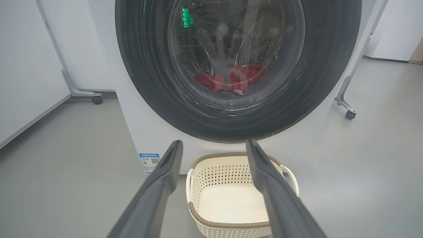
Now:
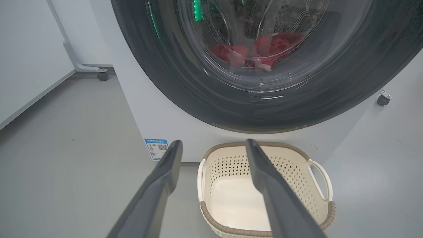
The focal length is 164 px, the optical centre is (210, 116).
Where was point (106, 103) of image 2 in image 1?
[101, 125]
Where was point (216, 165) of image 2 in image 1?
[203, 175]
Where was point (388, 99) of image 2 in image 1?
[354, 114]
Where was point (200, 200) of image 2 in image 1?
[188, 201]
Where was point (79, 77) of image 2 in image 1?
[74, 101]
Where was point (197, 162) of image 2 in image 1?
[187, 175]
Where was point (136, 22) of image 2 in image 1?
[138, 61]
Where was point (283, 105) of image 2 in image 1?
[252, 119]
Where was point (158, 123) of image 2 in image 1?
[152, 139]
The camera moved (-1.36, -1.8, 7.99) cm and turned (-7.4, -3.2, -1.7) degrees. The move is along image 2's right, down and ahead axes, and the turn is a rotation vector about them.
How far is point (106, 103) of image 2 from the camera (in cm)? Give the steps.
Same point in image 1: (101, 125)
Lens distortion: small
Corrected for the turn = (101, 125) rotated by (7.4, 3.2, 1.7) degrees = (114, 101)
Parallax in x = 114 − 106 = 8 px, too small to triangulate
Depth ≈ 77.4 cm
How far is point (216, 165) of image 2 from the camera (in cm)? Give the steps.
Same point in image 1: (203, 175)
Lens distortion: small
Corrected for the turn = (203, 175) rotated by (7.4, 3.2, 1.7) degrees = (211, 152)
Parallax in y = 152 − 165 = -13 px
Pixels from centre = 152 − 116 = 36 px
Depth = (focal length × move down − pixels from centre × move ahead) ÷ parallax = (164 × (-1.8) − 36 × 7.99) ÷ (-13) = (-295.2 − 287.64) ÷ (-13) = -582.84 ÷ (-13) = 44.8 cm
